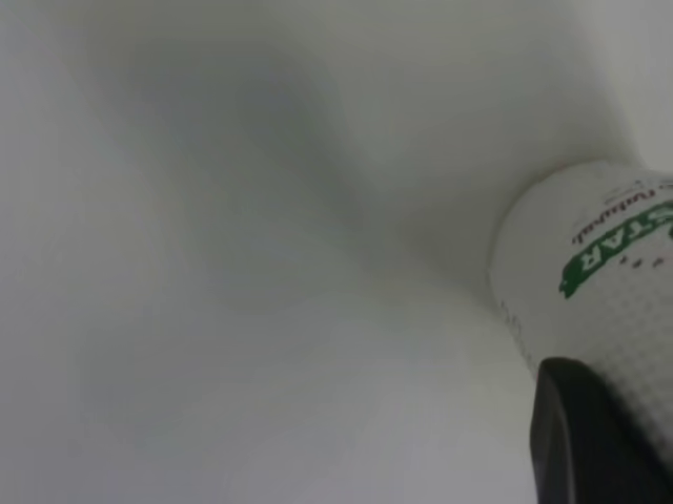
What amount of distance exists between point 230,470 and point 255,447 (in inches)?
0.48

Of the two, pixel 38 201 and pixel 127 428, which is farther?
pixel 127 428

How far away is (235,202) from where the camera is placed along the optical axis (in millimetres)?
215

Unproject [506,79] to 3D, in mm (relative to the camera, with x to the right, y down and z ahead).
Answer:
(53, -59, 210)

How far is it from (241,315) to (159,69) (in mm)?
85

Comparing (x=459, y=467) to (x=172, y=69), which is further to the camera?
(x=459, y=467)

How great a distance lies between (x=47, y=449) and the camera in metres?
0.224

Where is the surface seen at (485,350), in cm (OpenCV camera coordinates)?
(5.3, 3.4, 24.3)

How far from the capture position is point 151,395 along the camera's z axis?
0.741ft

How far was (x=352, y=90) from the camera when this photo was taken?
0.208 meters

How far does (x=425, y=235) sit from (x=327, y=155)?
4.4cm

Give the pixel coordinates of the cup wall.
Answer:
(599,264)

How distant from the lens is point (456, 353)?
0.793ft

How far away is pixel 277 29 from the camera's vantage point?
0.203 m

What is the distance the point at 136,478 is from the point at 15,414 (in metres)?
0.047

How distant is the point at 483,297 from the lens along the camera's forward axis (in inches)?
9.24

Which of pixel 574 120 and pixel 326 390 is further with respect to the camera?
pixel 326 390

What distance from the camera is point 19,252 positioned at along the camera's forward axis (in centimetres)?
20.7
